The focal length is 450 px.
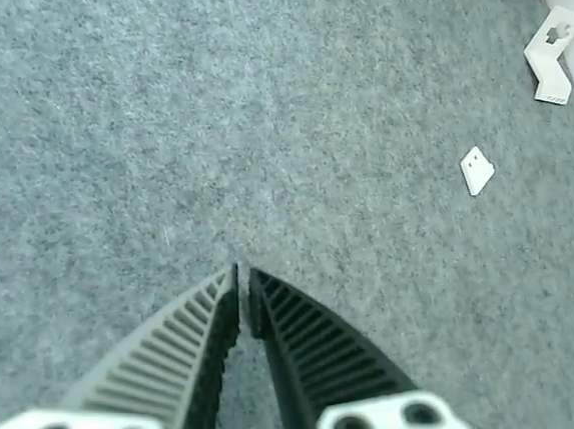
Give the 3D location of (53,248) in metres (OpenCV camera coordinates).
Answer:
(-0.077, 0.011, 0.150)

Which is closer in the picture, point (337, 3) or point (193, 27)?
point (193, 27)

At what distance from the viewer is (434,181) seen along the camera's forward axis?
0.25m

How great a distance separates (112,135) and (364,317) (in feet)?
0.43

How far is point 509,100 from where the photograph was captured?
0.947ft

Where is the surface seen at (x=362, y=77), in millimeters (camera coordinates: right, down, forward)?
(38, -70, 230)

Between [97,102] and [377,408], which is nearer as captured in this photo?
[377,408]

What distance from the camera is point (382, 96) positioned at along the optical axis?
0.773ft

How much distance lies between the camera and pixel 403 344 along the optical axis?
0.22m

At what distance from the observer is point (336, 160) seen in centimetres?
21.5

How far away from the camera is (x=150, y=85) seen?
0.571ft

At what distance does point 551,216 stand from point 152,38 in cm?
26.0

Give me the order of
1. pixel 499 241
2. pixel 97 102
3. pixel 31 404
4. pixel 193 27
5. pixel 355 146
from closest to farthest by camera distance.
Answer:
pixel 31 404 → pixel 97 102 → pixel 193 27 → pixel 355 146 → pixel 499 241

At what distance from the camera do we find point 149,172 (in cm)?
16.9

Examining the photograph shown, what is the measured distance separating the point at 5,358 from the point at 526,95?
1.026ft

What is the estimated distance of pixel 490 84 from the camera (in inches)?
11.07

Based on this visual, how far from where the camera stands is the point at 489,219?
0.27 m

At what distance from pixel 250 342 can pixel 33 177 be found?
9.7 cm

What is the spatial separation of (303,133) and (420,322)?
10.9 cm

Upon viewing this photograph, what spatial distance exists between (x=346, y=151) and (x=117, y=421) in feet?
0.56

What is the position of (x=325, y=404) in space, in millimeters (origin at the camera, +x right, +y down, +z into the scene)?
(7, 33, 81)

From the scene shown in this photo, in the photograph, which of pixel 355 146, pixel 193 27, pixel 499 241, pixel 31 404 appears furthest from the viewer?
pixel 499 241

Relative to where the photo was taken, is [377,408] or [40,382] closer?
[377,408]
